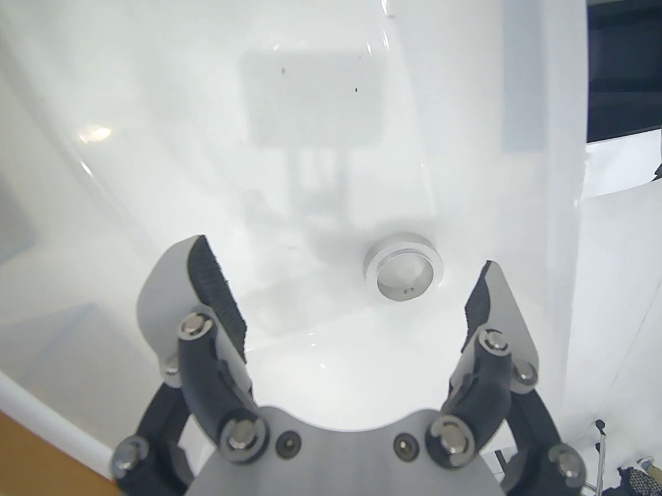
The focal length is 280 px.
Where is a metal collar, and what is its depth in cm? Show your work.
Position in the image: (403, 247)
Endpoints: (369, 287), (434, 247)
Apparent size = sqrt((434 - 369)^2 + (287 - 247)^2) = 76 px
Actual size: about 4.7 cm
Distance from the camera = focal length * actual size / apparent size = 280 * 4.7 / 76 = 17.3 cm
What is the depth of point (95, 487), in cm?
30.5
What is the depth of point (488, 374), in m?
0.08
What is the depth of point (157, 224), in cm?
16.0
